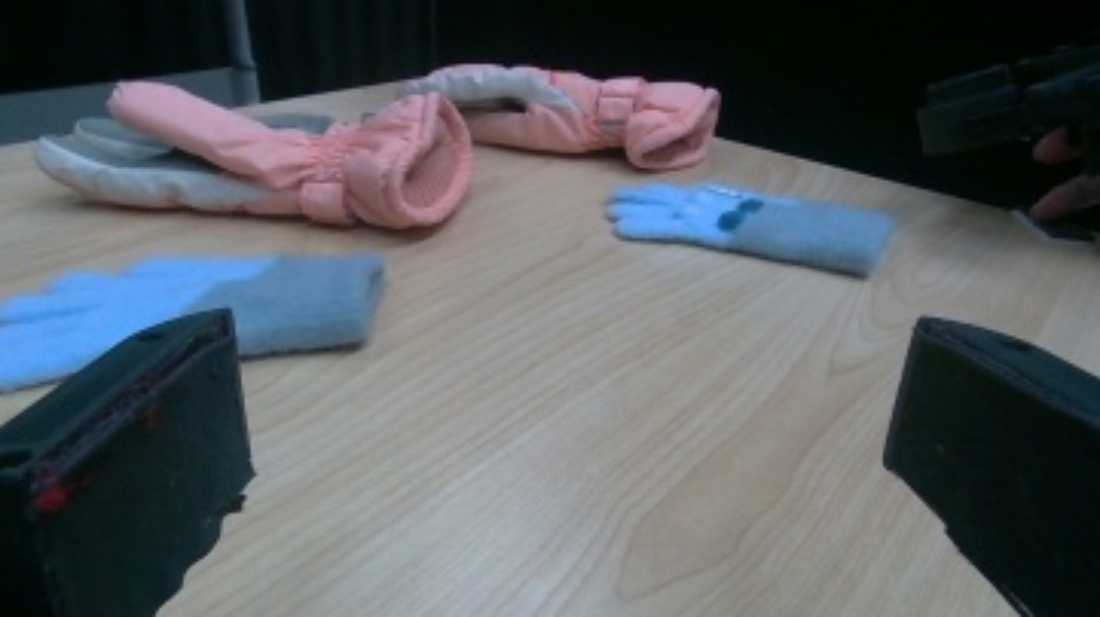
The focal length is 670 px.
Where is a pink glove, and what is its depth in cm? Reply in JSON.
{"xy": [380, 169], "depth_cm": 29.1}
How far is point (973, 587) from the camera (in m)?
0.157
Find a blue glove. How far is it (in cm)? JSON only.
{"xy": [829, 236], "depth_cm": 30.5}
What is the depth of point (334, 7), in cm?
217.8
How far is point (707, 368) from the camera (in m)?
0.233
